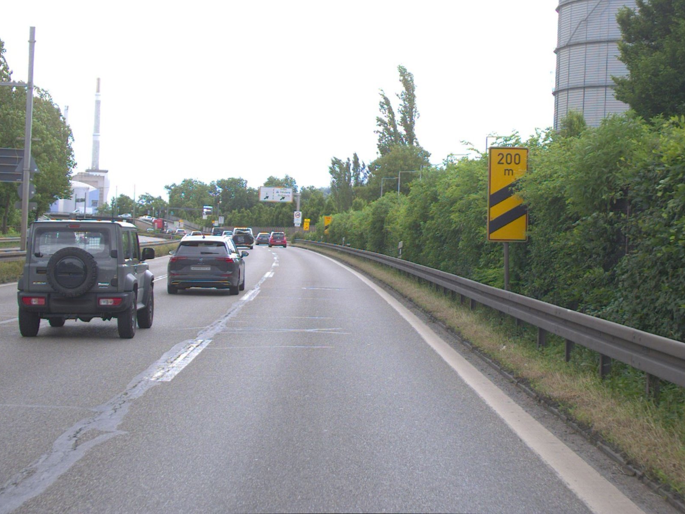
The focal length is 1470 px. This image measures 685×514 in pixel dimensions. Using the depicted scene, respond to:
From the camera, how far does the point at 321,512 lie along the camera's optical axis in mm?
8248

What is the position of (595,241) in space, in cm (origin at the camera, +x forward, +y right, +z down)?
(1882, 325, -20)

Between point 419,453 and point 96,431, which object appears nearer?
point 419,453

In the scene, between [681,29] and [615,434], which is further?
[681,29]

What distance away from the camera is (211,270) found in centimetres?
3413

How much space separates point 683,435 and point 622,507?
2.01 m

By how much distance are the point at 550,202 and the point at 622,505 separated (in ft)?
40.9

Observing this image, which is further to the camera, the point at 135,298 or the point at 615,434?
the point at 135,298

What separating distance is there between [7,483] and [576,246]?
11.9 m

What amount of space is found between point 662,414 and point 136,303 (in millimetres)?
10510

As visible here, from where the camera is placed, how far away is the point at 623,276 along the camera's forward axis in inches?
626

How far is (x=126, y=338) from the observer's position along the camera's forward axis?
20.3m

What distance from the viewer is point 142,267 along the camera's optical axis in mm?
21158

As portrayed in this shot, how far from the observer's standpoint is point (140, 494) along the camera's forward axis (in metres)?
8.73

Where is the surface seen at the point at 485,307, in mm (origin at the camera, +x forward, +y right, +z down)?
(25607, 2502, 874)

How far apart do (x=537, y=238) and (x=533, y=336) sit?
408cm

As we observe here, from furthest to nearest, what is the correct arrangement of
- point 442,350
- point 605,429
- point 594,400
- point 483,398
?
1. point 442,350
2. point 483,398
3. point 594,400
4. point 605,429

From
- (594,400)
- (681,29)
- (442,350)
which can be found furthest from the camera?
(681,29)

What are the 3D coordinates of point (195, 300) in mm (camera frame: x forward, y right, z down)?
(31973, -3204, 926)

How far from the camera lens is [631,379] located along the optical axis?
46.8ft

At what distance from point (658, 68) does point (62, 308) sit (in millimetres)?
14651

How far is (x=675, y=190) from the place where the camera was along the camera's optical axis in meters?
14.0

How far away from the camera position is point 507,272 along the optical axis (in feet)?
83.0
